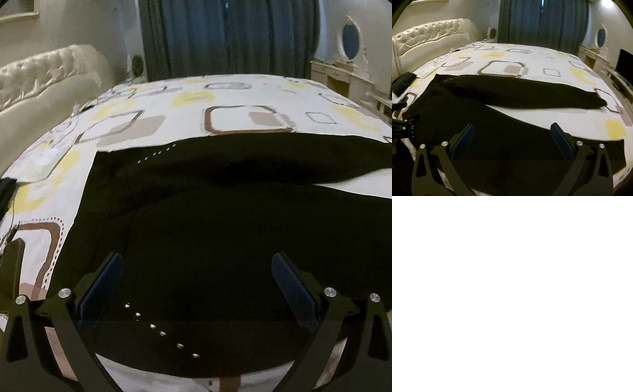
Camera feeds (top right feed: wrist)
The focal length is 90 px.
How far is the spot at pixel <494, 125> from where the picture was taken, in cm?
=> 21.8 cm
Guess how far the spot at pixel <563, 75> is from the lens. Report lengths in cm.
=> 50.5 cm
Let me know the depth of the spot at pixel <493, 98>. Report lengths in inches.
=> 11.3 in
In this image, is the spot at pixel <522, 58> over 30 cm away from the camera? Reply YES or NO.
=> YES
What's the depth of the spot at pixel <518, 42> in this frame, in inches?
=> 104.4 in
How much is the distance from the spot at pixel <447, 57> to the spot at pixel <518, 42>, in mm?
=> 2476 mm
